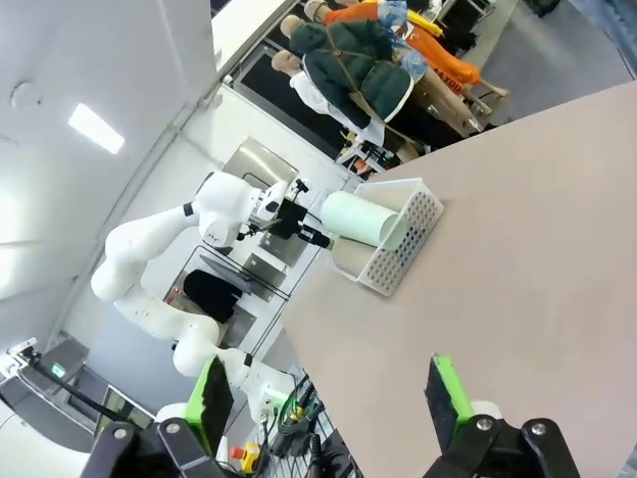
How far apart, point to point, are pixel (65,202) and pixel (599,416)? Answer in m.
3.56 m
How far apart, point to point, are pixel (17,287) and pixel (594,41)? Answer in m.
5.03 m
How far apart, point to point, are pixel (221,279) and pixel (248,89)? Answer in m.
2.41 m
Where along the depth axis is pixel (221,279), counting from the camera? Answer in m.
4.14 m
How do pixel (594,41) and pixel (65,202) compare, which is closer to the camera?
pixel (594,41)
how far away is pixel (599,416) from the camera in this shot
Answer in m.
0.19 m
